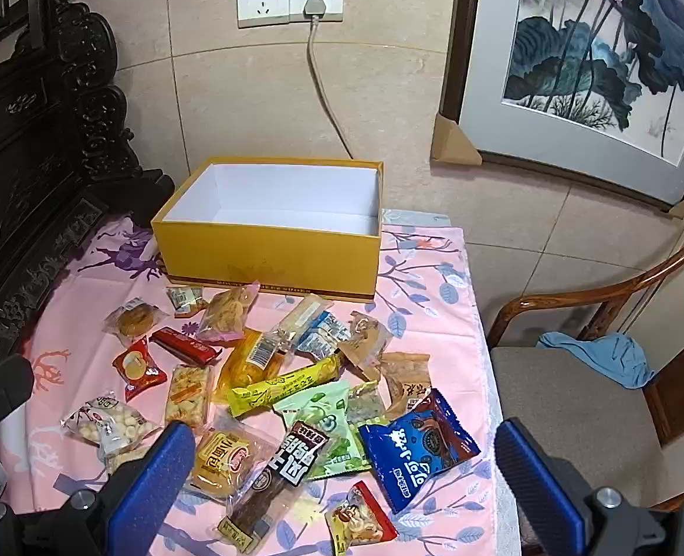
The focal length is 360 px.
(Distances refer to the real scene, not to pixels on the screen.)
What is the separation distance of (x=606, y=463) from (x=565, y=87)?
0.76m

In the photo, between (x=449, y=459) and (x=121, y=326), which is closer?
(x=449, y=459)

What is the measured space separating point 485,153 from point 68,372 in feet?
2.52

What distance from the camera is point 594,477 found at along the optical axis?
0.53m

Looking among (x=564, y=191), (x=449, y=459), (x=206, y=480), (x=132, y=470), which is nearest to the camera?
(x=132, y=470)

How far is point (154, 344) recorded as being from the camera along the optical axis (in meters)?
0.45

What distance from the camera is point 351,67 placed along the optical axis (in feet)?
1.76

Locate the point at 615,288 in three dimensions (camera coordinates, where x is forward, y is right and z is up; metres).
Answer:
(0.682, 0.654, -0.005)

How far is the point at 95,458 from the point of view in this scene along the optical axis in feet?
1.04

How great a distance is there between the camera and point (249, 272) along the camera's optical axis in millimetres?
499

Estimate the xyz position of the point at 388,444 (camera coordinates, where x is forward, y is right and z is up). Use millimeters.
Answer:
(320, 45, -160)

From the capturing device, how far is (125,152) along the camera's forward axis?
0.55 metres

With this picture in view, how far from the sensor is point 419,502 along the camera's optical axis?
0.31m

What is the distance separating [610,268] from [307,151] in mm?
828

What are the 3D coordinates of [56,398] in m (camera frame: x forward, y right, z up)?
(0.365, -0.402, -0.153)

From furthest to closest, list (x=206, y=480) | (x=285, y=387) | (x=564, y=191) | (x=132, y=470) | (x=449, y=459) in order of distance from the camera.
(x=564, y=191), (x=285, y=387), (x=449, y=459), (x=206, y=480), (x=132, y=470)

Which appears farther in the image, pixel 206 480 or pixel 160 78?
pixel 160 78

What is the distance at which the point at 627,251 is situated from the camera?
2.420ft

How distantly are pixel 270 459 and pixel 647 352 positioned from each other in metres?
1.29

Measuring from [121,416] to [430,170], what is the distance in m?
0.65

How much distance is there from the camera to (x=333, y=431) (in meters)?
0.34

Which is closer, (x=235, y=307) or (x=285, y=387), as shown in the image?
(x=285, y=387)

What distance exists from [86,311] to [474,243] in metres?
0.79
